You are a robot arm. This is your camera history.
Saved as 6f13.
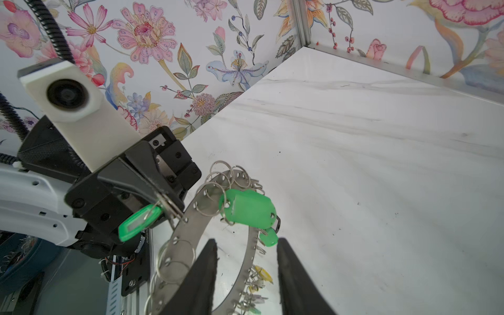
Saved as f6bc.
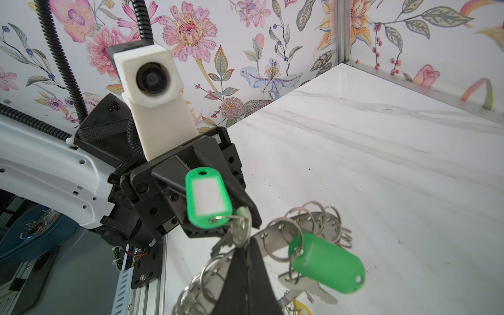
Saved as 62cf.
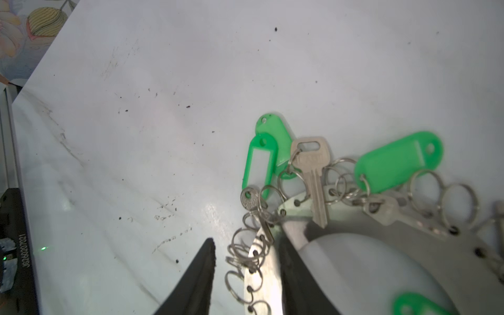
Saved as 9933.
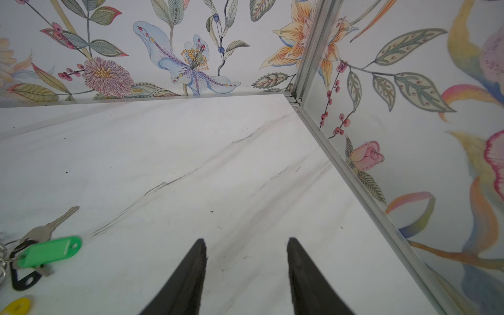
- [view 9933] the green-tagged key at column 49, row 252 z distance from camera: 7 inches
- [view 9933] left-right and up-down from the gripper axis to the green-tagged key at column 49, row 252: 8 inches left; 3 inches down
